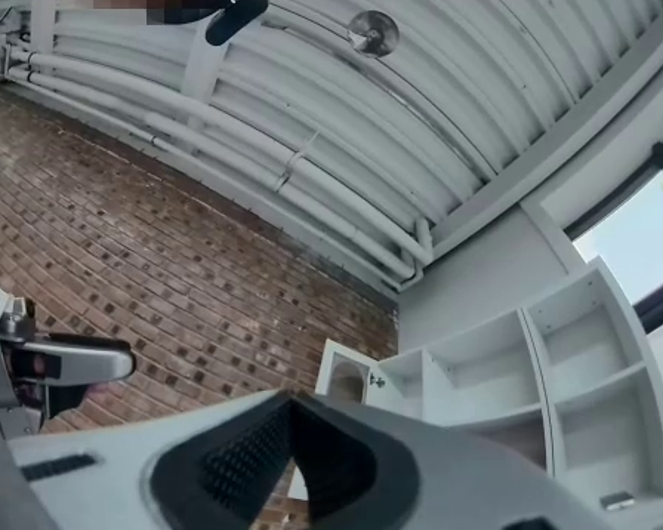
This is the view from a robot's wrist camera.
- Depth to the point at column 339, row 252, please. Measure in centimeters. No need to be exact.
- It's 155 cm away.
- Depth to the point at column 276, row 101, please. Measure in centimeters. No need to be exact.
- It's 114 cm away.
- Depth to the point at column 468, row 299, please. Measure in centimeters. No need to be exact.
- It's 118 cm away.
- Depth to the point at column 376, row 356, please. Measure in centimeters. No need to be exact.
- It's 125 cm away.
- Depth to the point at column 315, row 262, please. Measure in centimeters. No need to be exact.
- It's 137 cm away.
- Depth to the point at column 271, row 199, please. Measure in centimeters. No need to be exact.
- It's 122 cm away.
